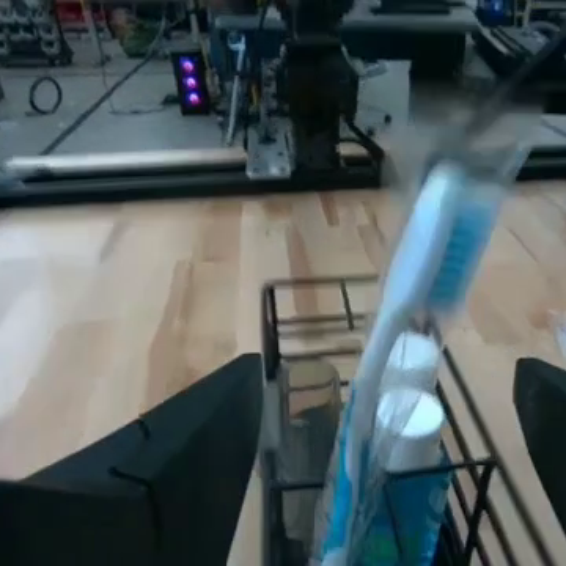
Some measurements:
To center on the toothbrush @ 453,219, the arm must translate right.
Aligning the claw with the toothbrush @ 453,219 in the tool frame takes 1.6 centimeters right and 2.9 centimeters up.
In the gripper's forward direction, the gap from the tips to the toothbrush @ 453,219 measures 2.6 centimeters.
